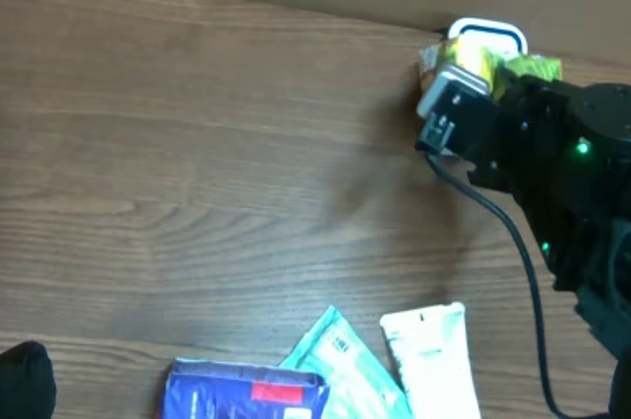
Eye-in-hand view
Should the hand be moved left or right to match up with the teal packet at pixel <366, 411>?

right

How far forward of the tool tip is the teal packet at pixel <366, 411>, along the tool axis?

about 24 cm

